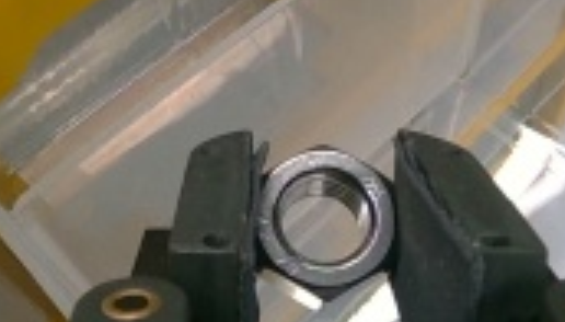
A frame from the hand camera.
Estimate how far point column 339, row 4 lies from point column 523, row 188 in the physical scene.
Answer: Roughly 30.8 cm.
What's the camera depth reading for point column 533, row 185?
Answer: Roughly 41.6 cm.
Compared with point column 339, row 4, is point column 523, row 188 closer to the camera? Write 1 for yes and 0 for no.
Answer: 0
